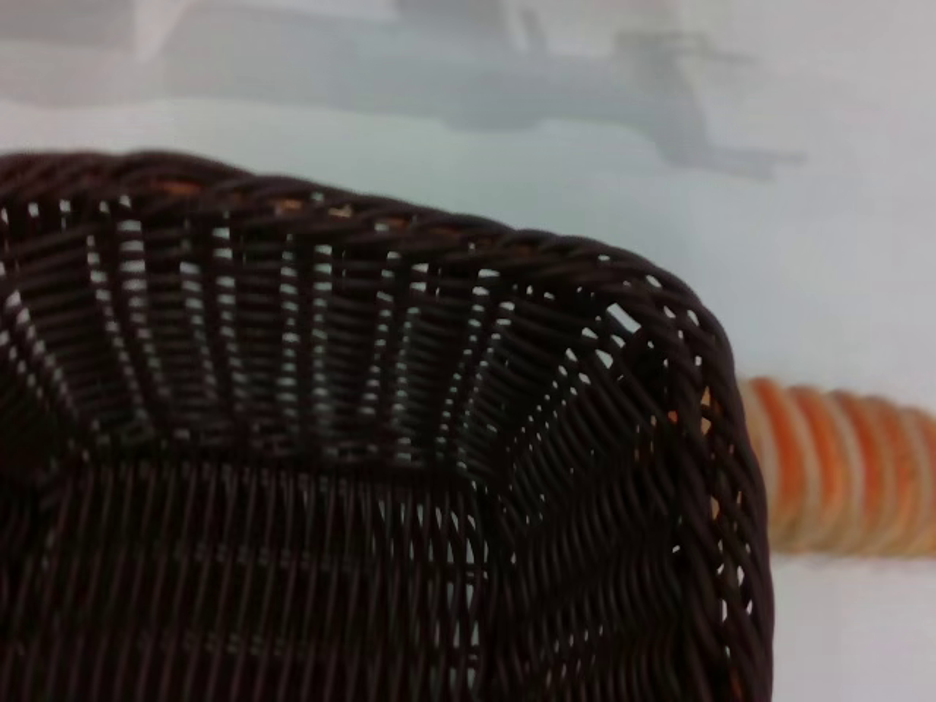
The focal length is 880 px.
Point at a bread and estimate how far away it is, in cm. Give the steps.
Location: (841, 465)
Edges: (838, 391), (838, 555)
Apparent size = 555 - 391 = 164 px
True size ~ 5.7 cm
Depth = focal length * true size / apparent size = 880 * 5.7 / 164 = 30.6 cm
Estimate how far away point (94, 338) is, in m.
0.228
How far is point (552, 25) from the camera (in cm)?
43.9
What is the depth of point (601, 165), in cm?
40.0
